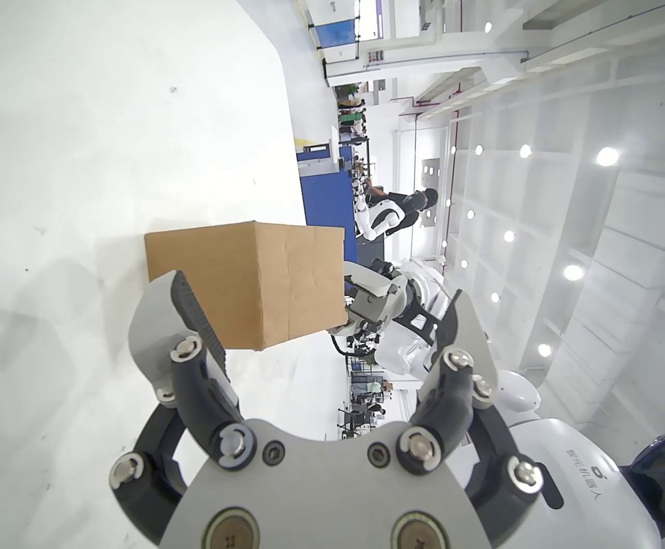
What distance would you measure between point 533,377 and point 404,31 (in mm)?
8164

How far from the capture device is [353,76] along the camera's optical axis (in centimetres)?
543.9

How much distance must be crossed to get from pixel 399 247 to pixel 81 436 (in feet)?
25.271

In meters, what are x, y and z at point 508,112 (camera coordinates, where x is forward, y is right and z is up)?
(5.208, 4.100, 3.751)

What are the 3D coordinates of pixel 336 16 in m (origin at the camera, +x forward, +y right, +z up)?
(4.109, 0.216, 4.683)

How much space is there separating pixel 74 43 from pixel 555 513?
69.0 cm

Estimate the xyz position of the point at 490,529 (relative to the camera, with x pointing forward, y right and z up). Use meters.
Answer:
(0.051, 0.038, -0.057)

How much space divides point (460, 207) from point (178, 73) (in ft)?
26.556

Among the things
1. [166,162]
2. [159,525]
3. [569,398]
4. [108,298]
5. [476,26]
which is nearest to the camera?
[159,525]

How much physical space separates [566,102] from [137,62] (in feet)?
21.631

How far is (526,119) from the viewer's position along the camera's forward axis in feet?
15.726

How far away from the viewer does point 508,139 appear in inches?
208.21

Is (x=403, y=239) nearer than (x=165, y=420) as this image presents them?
No

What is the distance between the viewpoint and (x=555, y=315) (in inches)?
192.94

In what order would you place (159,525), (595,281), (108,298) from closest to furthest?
1. (159,525)
2. (108,298)
3. (595,281)

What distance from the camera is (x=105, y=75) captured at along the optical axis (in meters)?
0.135

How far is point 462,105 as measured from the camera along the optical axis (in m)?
6.423

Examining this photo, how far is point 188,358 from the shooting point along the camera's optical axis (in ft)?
0.238

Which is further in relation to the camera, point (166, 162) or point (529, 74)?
point (529, 74)

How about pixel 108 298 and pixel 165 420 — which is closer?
pixel 165 420

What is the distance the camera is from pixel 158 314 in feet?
0.264

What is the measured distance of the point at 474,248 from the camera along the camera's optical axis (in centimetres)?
665.3

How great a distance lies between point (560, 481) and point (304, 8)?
6007 mm
